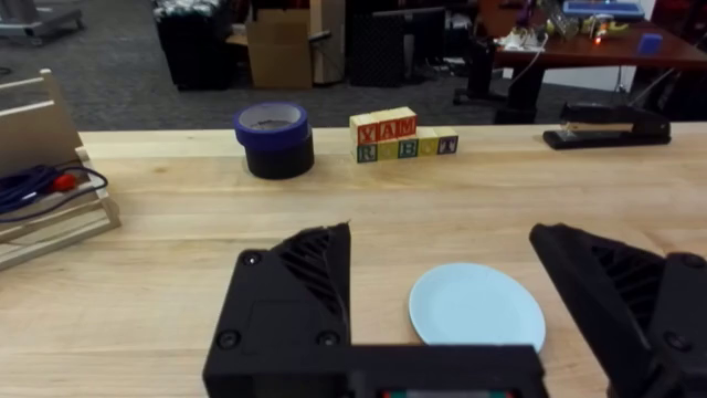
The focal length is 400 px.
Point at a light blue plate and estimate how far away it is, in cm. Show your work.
Location: (472, 307)
Edge pixels: (409, 301), (540, 309)
Span in pixels = √((540 - 409)² + (309 - 301)²) = 131 px
Real span ≈ 11.4 cm
Depth = focal length · real span / span in pixels = 400 · 11.4 / 131 = 34.8 cm
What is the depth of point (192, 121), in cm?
270.0
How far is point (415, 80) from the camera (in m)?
3.257
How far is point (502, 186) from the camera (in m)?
0.522
